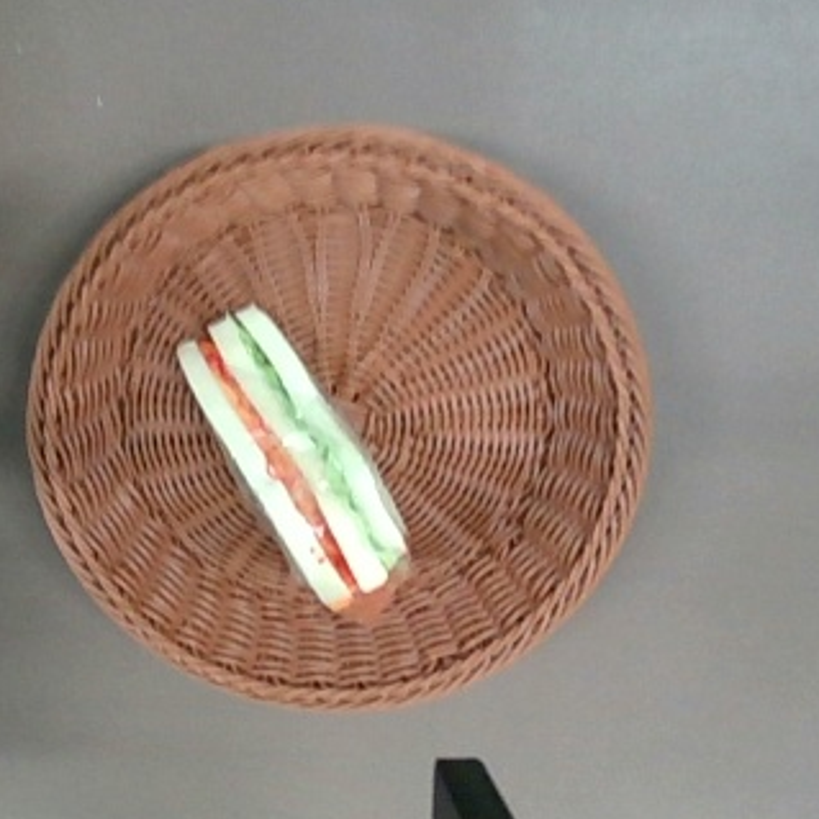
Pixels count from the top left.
Which is it in the photo: is the sandwich to the left or to the right of the round reddish-brown basket at <499, 332>?
=> Left
Does the round reddish-brown basket at <499, 332> measure narrower than 70cm?
=> Yep
To land on the round reddish-brown basket at <499, 332>, should the sandwich move up or down on screen?
=> Up
